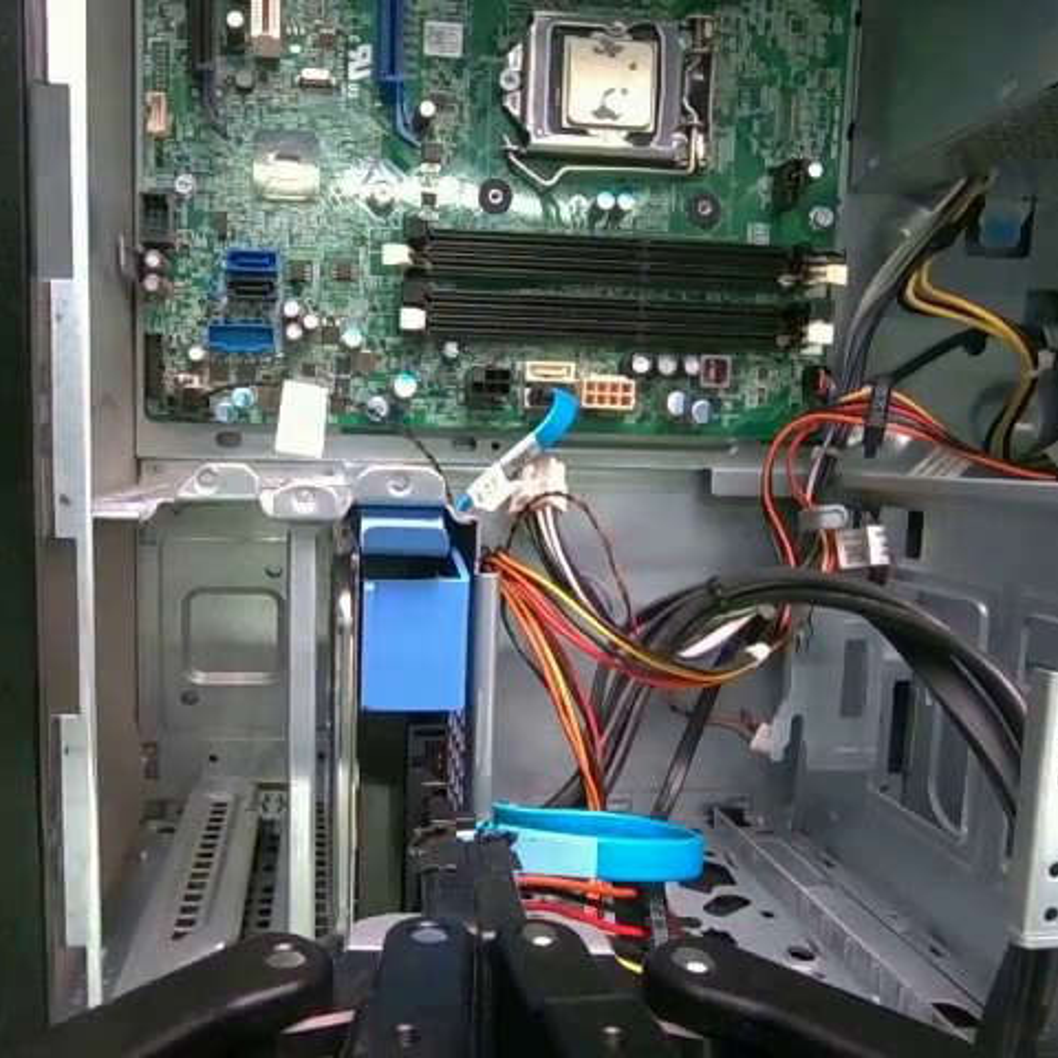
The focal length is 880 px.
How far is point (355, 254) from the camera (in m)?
0.302
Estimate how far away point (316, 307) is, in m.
0.302
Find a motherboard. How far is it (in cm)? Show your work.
Pixel: (439, 210)
Endpoints: (142, 206), (836, 220)
Apparent span = sqrt((836 - 142)**2 + (220 - 206)**2) = 694 px
Real span ~ 24.6 cm
Depth = focal length * real span / apparent span = 880 * 24.6 / 694 = 31.2 cm
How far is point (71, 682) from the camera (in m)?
0.158
